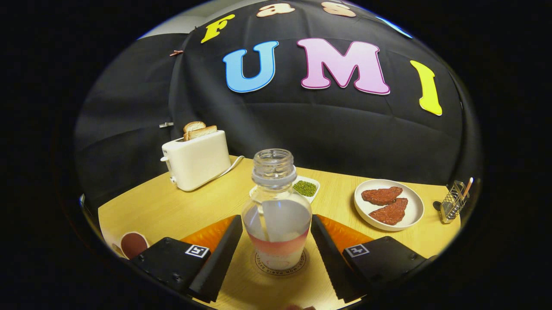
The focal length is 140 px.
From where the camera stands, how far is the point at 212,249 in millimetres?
72

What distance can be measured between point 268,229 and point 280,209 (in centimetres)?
2.2

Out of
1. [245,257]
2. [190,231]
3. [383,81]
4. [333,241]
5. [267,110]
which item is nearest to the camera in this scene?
[333,241]

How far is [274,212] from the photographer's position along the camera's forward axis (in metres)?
0.098

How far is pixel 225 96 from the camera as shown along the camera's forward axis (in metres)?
0.586

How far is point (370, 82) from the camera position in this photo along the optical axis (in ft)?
1.114

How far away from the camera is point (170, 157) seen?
302 millimetres

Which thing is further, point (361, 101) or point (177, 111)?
point (177, 111)

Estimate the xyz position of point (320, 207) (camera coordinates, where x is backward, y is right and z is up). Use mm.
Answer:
(-277, 88, -114)

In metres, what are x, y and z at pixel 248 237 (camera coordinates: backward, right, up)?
(-0.204, -0.053, -0.152)

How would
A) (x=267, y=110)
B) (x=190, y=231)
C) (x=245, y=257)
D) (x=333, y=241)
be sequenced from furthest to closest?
1. (x=267, y=110)
2. (x=190, y=231)
3. (x=245, y=257)
4. (x=333, y=241)

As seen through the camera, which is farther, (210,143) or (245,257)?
(210,143)

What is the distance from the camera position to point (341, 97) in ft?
1.356

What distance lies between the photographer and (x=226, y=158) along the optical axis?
0.463 m

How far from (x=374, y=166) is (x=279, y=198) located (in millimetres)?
509

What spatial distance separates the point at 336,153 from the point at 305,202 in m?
0.439

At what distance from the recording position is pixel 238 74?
1.683 ft

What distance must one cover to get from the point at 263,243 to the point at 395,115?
1.842 ft

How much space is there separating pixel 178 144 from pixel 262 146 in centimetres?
36.4

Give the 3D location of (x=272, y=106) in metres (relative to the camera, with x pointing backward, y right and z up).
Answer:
(-0.525, -0.026, 0.246)

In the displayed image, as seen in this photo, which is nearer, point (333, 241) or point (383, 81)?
point (333, 241)

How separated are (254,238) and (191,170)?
33.0 cm

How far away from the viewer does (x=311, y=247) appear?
17.4cm
